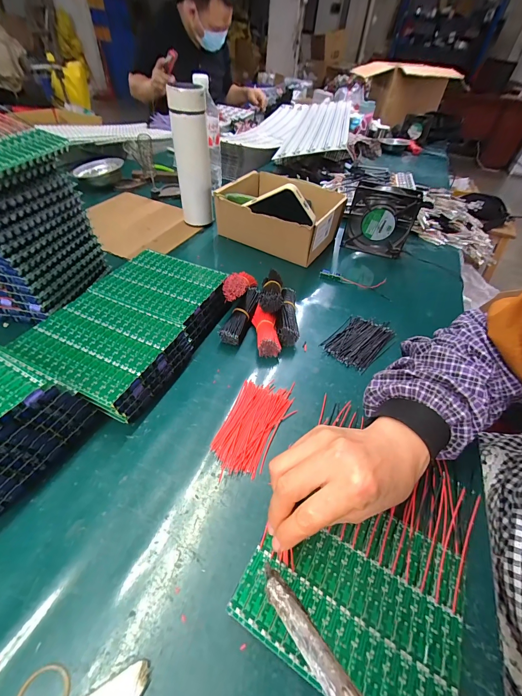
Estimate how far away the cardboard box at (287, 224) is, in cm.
59.5
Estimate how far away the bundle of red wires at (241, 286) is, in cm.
44.4
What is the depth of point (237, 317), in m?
0.407
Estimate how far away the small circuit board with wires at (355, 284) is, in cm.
53.0
